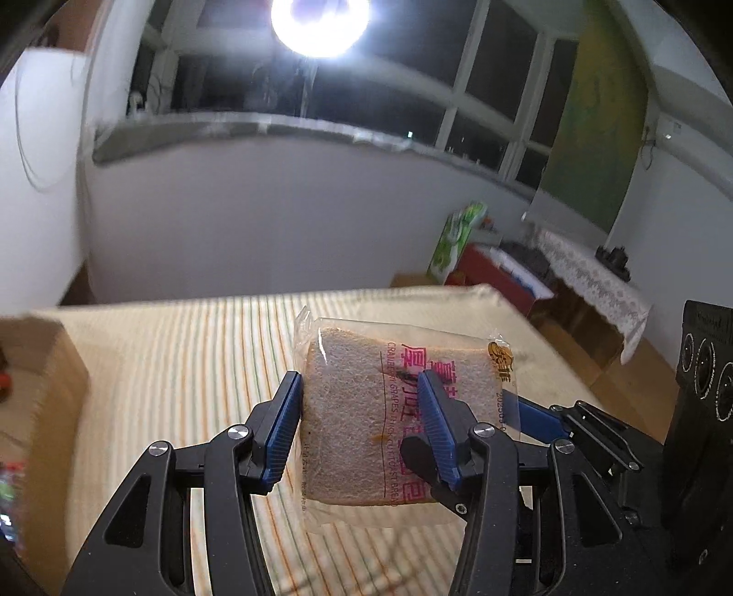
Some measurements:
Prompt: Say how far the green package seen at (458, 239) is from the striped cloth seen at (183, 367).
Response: I'd say 86.7 cm.

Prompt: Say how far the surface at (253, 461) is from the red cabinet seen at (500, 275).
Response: I'd say 83.1 cm.

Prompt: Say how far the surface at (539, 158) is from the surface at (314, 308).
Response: I'd say 224.1 cm.

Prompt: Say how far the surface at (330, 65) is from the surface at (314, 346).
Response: I'd say 148.2 cm.

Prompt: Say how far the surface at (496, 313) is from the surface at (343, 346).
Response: I'd say 36.0 cm.

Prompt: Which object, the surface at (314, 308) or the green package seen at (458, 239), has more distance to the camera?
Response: That's the green package seen at (458, 239).

